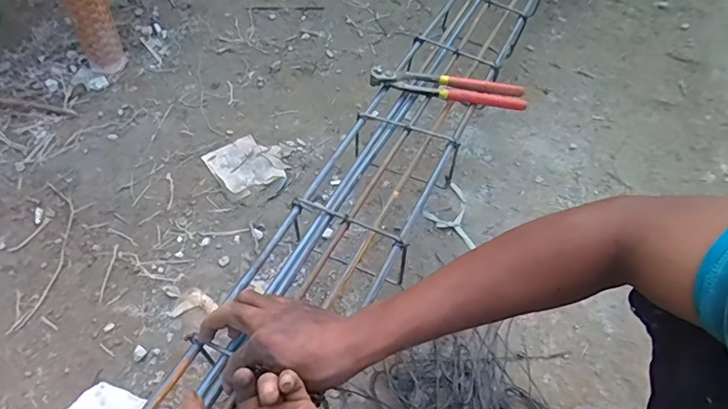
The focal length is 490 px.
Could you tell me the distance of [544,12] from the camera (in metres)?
1.331

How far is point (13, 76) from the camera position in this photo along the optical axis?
1046mm

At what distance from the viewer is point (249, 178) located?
2.926 feet

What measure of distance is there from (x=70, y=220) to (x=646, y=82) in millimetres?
1200

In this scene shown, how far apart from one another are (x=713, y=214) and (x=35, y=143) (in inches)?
41.14

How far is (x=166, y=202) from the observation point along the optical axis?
0.855 m

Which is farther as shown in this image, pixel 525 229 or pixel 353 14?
pixel 353 14

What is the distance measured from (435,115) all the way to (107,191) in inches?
25.08

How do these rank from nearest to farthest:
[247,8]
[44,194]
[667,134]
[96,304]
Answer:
[96,304] < [44,194] < [667,134] < [247,8]

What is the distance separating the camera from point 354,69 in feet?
3.738

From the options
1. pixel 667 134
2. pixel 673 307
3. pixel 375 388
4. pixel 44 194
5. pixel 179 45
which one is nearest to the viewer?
pixel 673 307

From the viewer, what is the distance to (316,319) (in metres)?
0.419

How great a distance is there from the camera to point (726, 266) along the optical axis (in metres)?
0.258

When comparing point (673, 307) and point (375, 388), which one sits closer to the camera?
point (673, 307)

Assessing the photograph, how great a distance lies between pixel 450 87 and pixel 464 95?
2.5cm

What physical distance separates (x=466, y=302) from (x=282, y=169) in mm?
599

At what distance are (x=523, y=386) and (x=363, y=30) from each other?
93.5 centimetres

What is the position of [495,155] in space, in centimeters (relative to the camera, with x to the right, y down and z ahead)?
(25.3, -9.5, 94.4)

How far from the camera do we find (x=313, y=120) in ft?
3.332

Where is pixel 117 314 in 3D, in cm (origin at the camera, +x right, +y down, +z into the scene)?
(-35.1, 15.8, 71.0)

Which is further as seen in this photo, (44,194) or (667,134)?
(667,134)

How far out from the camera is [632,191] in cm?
90.9

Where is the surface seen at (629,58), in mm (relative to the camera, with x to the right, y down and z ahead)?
(648, -357, 1190)
